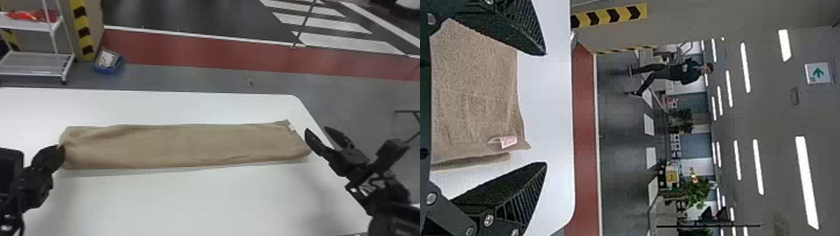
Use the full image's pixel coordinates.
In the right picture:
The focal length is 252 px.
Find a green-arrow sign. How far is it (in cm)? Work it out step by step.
Pixel: (817, 73)
Edges: (817, 63), (820, 83)
Size in the image = √((820 − 817)² + (83 − 63)²) = 20 px
True size ≈ 21.7 cm
Depth = focal length × true size / size in the image = 252 × 21.7 / 20 = 273.4 cm
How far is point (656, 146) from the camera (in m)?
8.781
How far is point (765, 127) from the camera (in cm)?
528.8
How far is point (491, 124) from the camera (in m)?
0.307
